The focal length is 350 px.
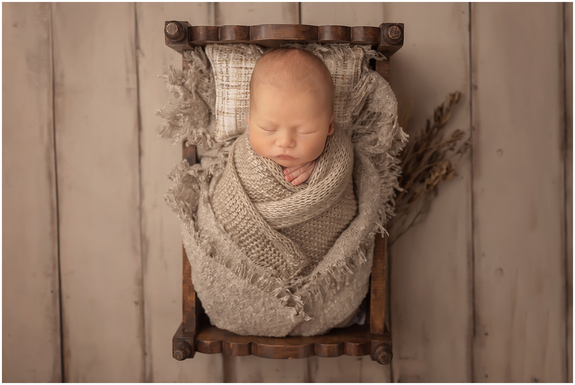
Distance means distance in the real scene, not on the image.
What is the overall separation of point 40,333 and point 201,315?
44cm

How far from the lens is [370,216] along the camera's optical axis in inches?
25.2

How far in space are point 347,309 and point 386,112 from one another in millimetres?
375

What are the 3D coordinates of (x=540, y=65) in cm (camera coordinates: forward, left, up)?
(78, -57, 29)

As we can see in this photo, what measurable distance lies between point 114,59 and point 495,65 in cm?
86

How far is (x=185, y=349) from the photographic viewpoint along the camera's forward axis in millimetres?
639

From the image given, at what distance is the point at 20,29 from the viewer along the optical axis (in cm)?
79

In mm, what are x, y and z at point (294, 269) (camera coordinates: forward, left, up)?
(631, -12, -140)

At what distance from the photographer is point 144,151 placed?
798 mm

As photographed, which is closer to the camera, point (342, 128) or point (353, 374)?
point (342, 128)

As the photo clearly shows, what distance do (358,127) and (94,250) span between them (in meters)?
0.66

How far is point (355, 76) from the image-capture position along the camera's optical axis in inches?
25.2

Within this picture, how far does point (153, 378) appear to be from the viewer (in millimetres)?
837

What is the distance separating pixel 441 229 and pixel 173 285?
64cm

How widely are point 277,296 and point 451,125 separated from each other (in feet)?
1.76

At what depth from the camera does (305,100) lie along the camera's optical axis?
0.52 metres

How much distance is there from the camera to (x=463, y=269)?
2.65 feet

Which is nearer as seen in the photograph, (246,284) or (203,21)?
(246,284)

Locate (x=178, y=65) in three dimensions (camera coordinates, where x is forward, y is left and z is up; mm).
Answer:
(774, 243, 281)

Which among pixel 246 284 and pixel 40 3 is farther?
pixel 40 3

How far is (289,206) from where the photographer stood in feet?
1.89
